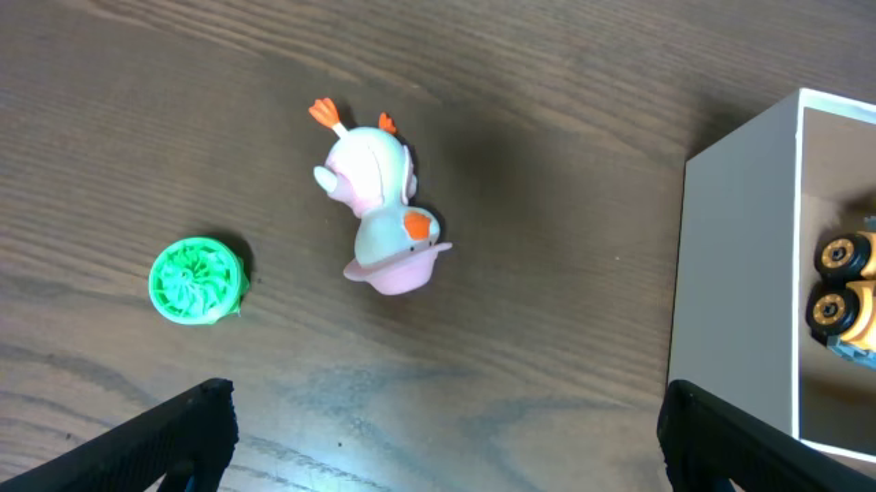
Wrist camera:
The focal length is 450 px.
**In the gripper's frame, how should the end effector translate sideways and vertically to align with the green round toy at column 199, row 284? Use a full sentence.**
It's 0.140 m left and 0.061 m down in the gripper's frame.

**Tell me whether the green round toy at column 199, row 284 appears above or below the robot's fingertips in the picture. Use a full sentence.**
The green round toy at column 199, row 284 appears above the robot's fingertips in the picture.

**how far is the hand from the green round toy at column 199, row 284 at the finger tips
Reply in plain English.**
Straight-line range from the fingertips to the green round toy at column 199, row 284: 0.214 m.

